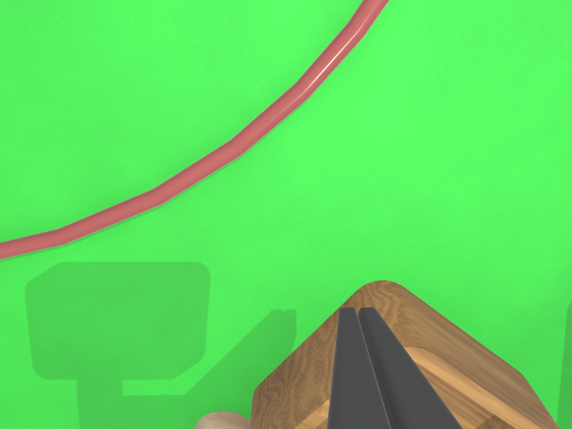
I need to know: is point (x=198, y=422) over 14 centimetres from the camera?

Yes.

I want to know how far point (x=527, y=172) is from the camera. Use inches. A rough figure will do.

Around 5 inches.

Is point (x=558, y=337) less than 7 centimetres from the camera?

No.

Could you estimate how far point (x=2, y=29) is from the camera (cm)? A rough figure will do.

Around 12 centimetres.

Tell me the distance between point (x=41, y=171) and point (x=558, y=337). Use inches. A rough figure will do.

Around 8 inches.

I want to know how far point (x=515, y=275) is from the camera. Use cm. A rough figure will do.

Around 15 centimetres.

